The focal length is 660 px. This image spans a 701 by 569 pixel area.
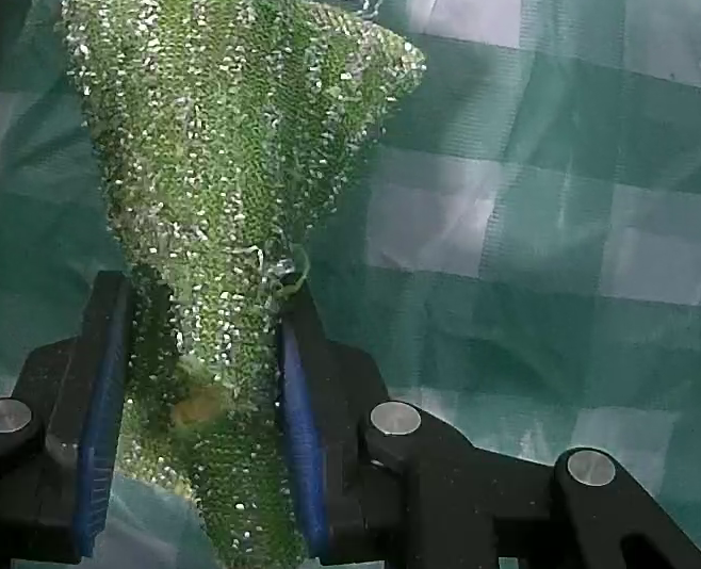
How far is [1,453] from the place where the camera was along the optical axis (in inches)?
2.77

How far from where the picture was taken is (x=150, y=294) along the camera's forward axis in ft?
0.345

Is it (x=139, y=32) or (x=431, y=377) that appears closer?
(x=139, y=32)

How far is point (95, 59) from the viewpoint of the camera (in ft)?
0.344

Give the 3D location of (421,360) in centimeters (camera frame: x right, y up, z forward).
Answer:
(1.9, -2.0, 17.3)

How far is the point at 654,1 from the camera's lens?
162 mm

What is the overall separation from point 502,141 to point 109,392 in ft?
0.390

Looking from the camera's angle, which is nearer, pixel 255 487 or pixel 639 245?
pixel 255 487

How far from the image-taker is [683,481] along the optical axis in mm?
180

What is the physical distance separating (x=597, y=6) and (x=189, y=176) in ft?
0.415

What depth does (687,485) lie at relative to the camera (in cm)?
18.0

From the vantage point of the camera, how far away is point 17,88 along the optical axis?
162 mm

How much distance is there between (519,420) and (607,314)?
36 millimetres

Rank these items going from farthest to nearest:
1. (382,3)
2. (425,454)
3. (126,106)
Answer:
(382,3)
(126,106)
(425,454)

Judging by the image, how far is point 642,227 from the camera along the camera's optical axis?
17.0cm

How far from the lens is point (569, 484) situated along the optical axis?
77mm

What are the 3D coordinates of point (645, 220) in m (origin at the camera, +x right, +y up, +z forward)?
(0.082, 0.013, 0.170)

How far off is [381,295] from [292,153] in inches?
2.66

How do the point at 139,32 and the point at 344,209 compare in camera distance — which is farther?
the point at 344,209

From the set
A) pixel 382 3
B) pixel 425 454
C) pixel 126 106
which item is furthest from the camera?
pixel 382 3

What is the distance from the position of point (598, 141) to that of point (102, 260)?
0.452 ft

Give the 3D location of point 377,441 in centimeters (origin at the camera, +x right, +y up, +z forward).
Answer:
(0.4, -2.0, 8.3)

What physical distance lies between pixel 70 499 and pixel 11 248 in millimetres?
121
